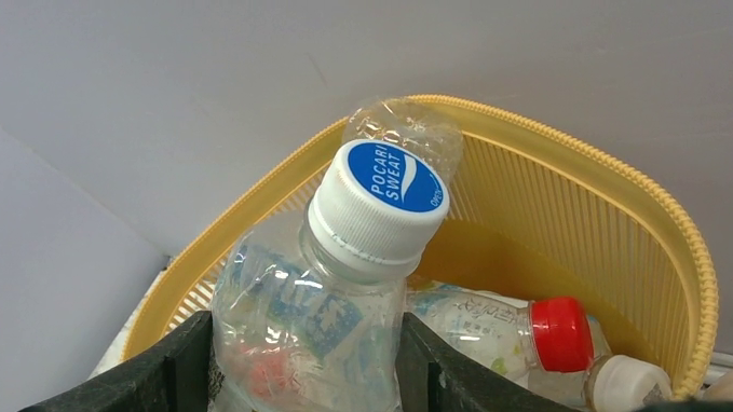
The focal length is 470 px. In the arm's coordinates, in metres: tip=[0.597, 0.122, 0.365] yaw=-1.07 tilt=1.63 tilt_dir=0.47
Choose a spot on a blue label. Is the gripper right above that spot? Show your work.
Blue label: pixel (391, 173)
Spot straight below the gripper: (304, 319)
Error right in the picture ~ 0.044 m
Error up in the picture ~ 0.017 m
Picture right, in the arm's axes = (cos(yaw), sin(yaw)) = (cos(-1.07), sin(-1.07)) = (0.480, -0.877)
Picture up, in the arm's axes = (-sin(yaw), cos(yaw)) = (0.877, 0.480)
Move = error right * picture right + error up * picture up = 0.044 * (0.480, -0.877) + 0.017 * (0.877, 0.480) = (0.036, -0.030) m
Goal = tip + move = (0.597, 0.122) + (0.036, -0.030) = (0.633, 0.092) m
Length of the move = sqrt(0.036**2 + (-0.030)**2) = 0.047 m
Lined up (within 0.02 m)? 0.047 >= 0.02, so no
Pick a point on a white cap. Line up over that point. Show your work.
White cap: pixel (378, 209)
Spot straight below the gripper: (304, 319)
Error right in the picture ~ 0.038 m
Error up in the picture ~ 0.003 m
Picture right, in the arm's axes = (cos(yaw), sin(yaw)) = (cos(-1.07), sin(-1.07)) = (0.480, -0.877)
Picture up, in the arm's axes = (-sin(yaw), cos(yaw)) = (0.877, 0.480)
Move = error right * picture right + error up * picture up = 0.038 * (0.480, -0.877) + 0.003 * (0.877, 0.480) = (0.021, -0.032) m
Goal = tip + move = (0.597, 0.122) + (0.021, -0.032) = (0.618, 0.090) m
Length of the move = sqrt(0.021**2 + (-0.032)**2) = 0.038 m
Lined up before moving (within 0.02 m)? 0.038 >= 0.02, so no
